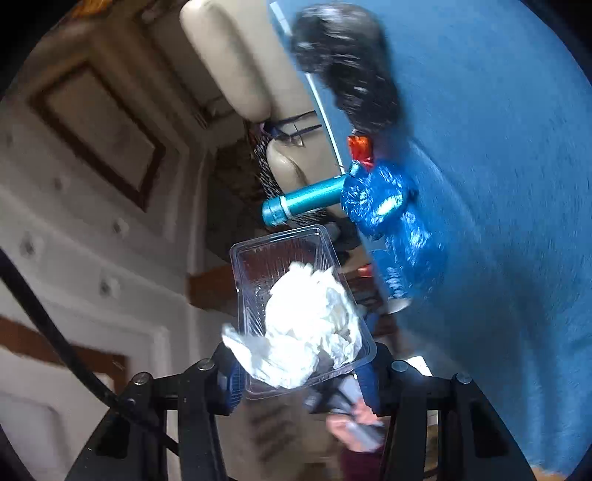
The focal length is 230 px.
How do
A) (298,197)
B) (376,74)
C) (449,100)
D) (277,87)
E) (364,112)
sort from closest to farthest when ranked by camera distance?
1. (449,100)
2. (376,74)
3. (364,112)
4. (298,197)
5. (277,87)

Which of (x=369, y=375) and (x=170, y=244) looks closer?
(x=369, y=375)

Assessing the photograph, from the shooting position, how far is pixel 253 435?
2563 millimetres

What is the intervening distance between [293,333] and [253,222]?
4.47m

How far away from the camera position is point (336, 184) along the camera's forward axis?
0.46 meters

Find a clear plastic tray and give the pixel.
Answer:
(266,259)

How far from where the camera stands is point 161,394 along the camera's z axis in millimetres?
62

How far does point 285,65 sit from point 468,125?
693mm

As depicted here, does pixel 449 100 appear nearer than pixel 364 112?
Yes

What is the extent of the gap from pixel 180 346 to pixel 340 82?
2614 millimetres

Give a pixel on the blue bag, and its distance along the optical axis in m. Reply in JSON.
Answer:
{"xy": [384, 207], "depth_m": 0.198}

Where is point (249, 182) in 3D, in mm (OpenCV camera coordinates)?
(-817, -1297, 3511)

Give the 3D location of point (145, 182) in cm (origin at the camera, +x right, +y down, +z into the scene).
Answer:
(-206.4, -105.7, 239.0)

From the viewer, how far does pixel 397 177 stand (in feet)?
0.60

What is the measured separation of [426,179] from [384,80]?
84 millimetres

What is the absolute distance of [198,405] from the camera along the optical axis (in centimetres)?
5.6

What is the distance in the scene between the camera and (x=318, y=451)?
315.4 cm

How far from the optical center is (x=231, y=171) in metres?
3.80

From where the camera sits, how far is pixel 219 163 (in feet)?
13.19
